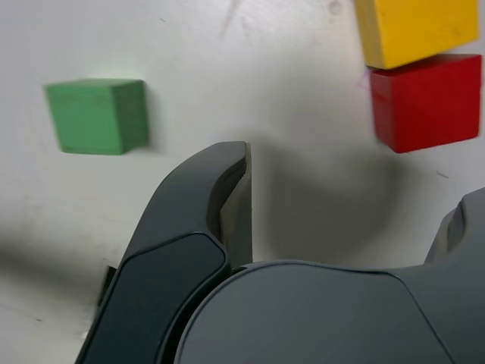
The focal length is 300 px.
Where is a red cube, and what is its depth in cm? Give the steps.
Position in the image: (425, 100)
Opposite edges: (421, 61), (439, 145)
Size in pixels = sqrt((439 - 421)^2 + (145 - 61)^2) = 86 px
Actual size: about 4.4 cm
Depth = focal length * actual size / size in pixels = 300 * 4.4 / 86 = 15.3 cm
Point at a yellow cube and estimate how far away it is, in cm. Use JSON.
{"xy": [403, 32], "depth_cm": 13.9}
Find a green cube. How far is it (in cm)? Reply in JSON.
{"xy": [98, 114], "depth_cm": 16.8}
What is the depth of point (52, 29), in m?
0.188
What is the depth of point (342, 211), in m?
0.210
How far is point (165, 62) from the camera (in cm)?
18.6
